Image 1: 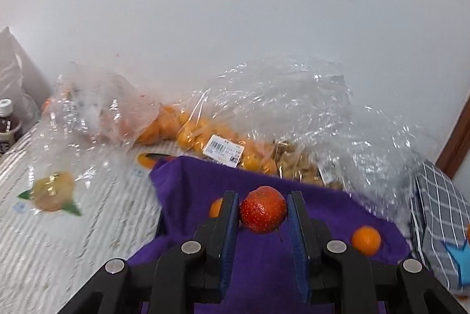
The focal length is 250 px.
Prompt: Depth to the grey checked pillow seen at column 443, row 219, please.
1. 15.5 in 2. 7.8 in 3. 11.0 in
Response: 1. 15.5 in

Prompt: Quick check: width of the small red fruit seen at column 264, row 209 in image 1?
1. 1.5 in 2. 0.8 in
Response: 2. 0.8 in

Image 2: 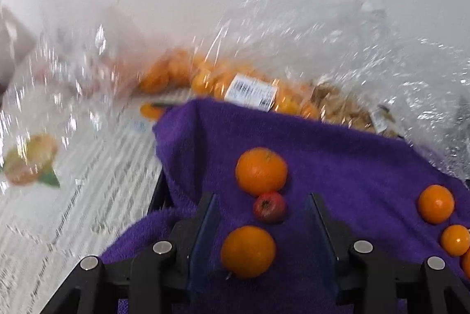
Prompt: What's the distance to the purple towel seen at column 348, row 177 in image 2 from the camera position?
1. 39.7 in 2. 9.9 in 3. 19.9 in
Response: 2. 9.9 in

